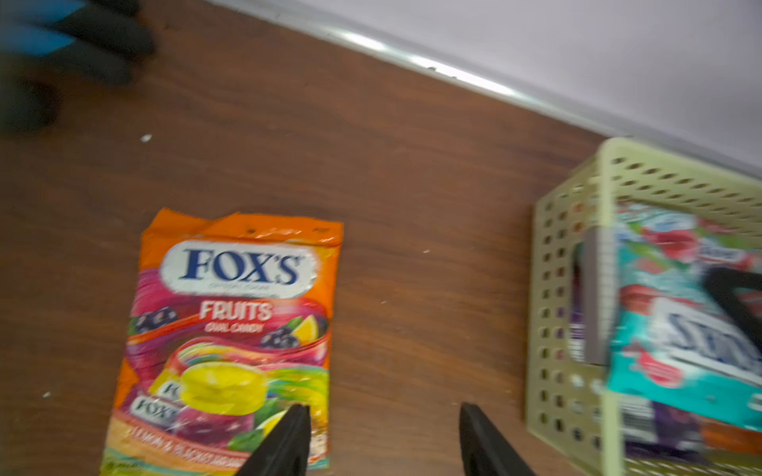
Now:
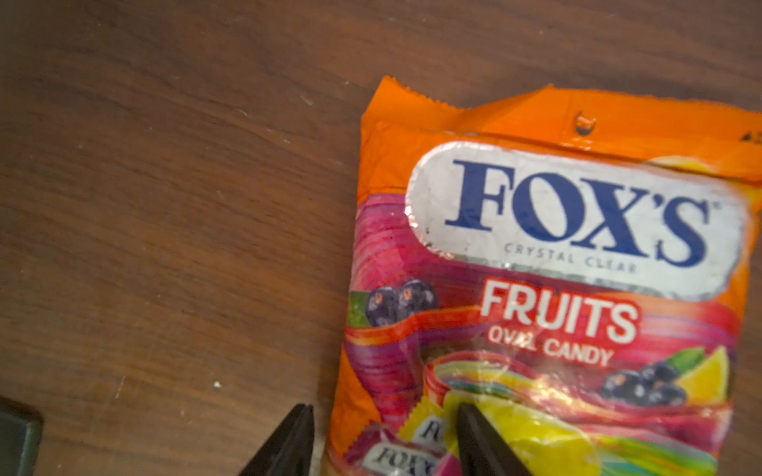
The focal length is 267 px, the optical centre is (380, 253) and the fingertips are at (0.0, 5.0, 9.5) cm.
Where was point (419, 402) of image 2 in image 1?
[162, 372]
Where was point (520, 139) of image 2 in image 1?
[222, 236]
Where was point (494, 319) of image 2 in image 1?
[207, 319]
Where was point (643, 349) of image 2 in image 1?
[275, 321]
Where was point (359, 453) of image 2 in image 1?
[127, 405]
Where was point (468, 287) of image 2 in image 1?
[193, 306]
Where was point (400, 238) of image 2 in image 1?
[156, 287]
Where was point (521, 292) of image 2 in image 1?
[219, 304]
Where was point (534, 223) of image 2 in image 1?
[222, 274]
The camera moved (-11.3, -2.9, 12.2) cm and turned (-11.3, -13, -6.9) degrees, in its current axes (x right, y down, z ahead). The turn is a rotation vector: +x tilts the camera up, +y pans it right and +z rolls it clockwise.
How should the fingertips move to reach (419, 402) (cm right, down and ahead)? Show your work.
In image 1: (162, 372)
Lens distortion: small
Without the rotation = (162, 372) rotated by (11.3, 13, 6.9) degrees = (249, 283)
Parallax in x = 249 - 419 = -170 px
Pixels from centre = 249 - 380 = -131 px
Depth = (focal length · move right - pixels from centre · move ahead) / parallax = (267 · (-11.3) - (-131) · 12.2) / (-170) = (-3017.1 - (-1598.2)) / (-170) = -1418.9 / (-170) = 8.3 cm
Right of the camera ≈ 1.2 cm
Down from the camera ≈ 4.4 cm
Offset = (right, down, depth) - fingertips = (1.2, 4.4, 8.3) - (0.0, 5.0, 9.5) = (1.2, -0.6, -1.2) cm
Between the fingers? maybe
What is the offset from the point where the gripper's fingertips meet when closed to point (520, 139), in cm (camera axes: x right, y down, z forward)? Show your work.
In image 1: (222, 236)
Lens distortion: small
Without the rotation = (222, 236) rotated by (11.3, 13, 6.9) degrees = (297, 172)
Parallax in x = 297 - 520 = -223 px
Pixels from centre = 297 - 380 = -83 px
Depth = (focal length · move right - pixels from centre · move ahead) / parallax = (267 · (-11.3) - (-83) · 12.2) / (-223) = (-3017.1 - (-1012.6)) / (-223) = -2004.5 / (-223) = 9.0 cm
Right of the camera ≈ 4.7 cm
Down from the camera ≈ -3.6 cm
Offset = (right, down, depth) - fingertips = (4.7, -3.6, 9.0) - (0.0, 5.0, 9.5) = (4.7, -8.6, -0.5) cm
Between the fingers? no
